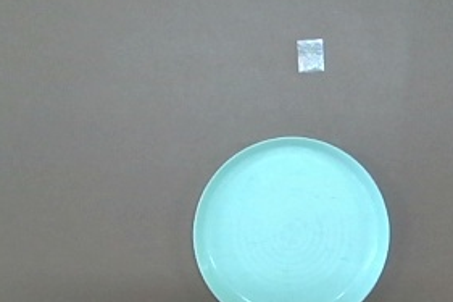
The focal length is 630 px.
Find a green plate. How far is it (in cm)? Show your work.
Position in the image: (292, 233)
Edge pixels: (194, 234), (390, 234)
Apparent span = 390 − 194 = 196 px
Actual span ≈ 18.6 cm
Distance from the camera = focal length × actual span / apparent span = 630 × 18.6 / 196 = 59.8 cm
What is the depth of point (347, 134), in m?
0.59
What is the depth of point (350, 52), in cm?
58.4
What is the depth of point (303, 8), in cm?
57.9
